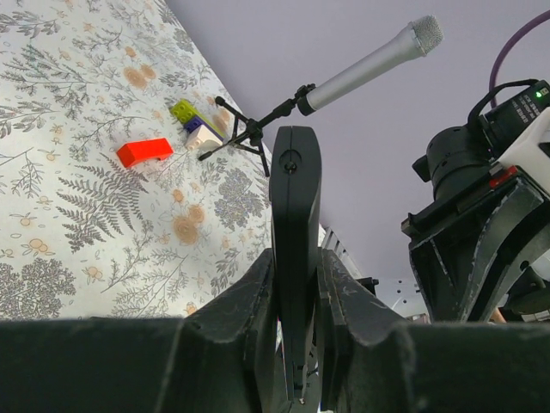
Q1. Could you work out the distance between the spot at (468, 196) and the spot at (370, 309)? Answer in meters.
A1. Approximately 0.22 meters

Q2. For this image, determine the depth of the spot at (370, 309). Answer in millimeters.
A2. Approximately 82 millimeters

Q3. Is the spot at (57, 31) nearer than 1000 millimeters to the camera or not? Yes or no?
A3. Yes

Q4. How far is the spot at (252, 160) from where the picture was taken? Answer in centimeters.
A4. Approximately 78 centimeters

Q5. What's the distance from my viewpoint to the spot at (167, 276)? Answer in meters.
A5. Approximately 0.49 meters

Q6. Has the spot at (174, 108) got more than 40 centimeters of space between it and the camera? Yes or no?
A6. Yes

